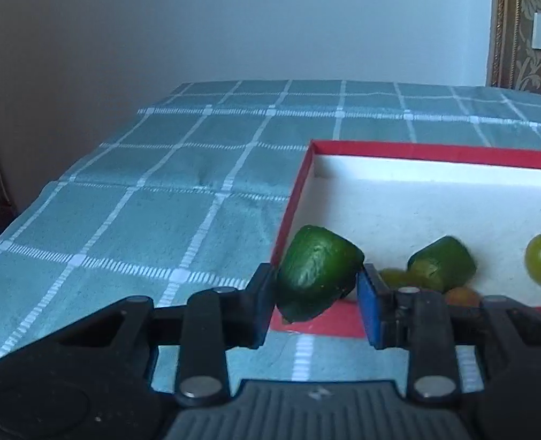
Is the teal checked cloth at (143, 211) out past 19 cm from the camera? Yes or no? Yes.
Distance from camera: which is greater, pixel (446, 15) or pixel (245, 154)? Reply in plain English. From the camera's viewpoint, the farther of pixel (446, 15) and pixel (245, 154) is pixel (446, 15).
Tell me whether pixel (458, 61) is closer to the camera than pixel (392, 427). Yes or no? No.
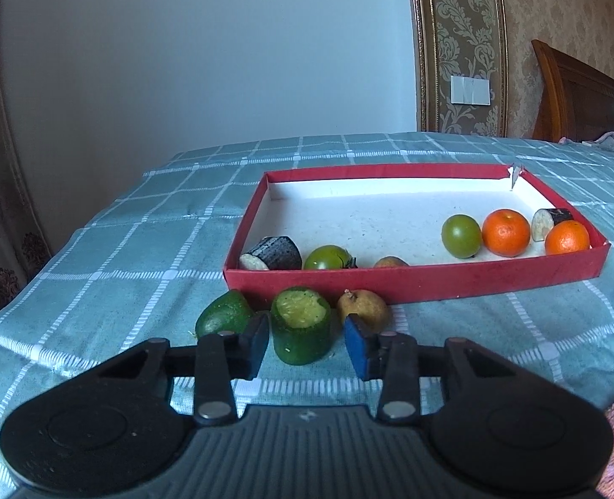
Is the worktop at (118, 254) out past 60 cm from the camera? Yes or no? No.
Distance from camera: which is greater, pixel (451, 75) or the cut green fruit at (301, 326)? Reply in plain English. From the camera's viewpoint, the farther of pixel (451, 75) and the cut green fruit at (301, 326) is pixel (451, 75).
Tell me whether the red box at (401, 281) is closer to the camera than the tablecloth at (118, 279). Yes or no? Yes.
